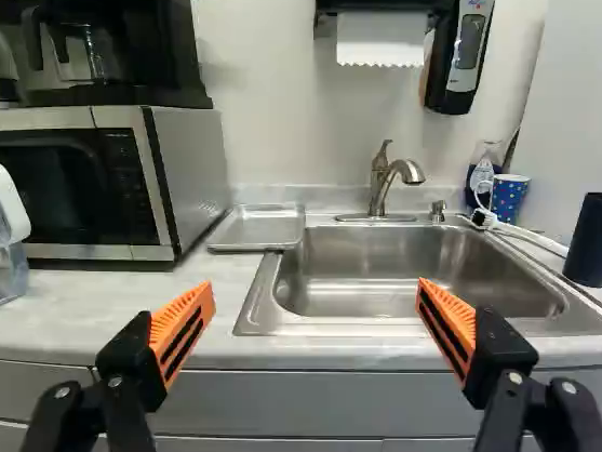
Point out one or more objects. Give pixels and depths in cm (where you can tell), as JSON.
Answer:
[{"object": "coffee maker", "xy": [119, 71], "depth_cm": 57.2}, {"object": "tray", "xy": [256, 227], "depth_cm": 81.2}, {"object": "sink", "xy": [420, 271]}, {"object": "bottle", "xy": [483, 163], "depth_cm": 77.1}, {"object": "soap dispenser", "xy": [468, 51], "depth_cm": 65.4}, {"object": "tap", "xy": [383, 187], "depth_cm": 74.0}]

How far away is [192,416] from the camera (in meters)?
0.41

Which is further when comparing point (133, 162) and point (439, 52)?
point (439, 52)

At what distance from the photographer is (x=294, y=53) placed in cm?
77.0

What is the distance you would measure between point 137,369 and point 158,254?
48.6 cm

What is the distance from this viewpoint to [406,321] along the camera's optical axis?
404mm

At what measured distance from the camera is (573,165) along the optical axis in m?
0.57

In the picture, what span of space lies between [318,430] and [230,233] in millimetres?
509

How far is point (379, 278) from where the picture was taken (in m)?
0.82

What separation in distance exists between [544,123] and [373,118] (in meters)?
0.46

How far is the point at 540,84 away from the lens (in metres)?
0.66

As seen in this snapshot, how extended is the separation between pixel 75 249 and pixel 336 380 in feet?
1.89

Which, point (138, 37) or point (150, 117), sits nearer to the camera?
point (150, 117)

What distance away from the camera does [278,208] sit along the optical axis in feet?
3.01

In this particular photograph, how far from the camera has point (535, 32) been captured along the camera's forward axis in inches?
27.26

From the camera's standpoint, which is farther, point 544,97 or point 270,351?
point 544,97

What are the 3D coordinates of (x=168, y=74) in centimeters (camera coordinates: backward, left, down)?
(-57.0, 28.7, -32.9)

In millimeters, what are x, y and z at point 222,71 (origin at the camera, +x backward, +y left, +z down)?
(-801, 241, -472)
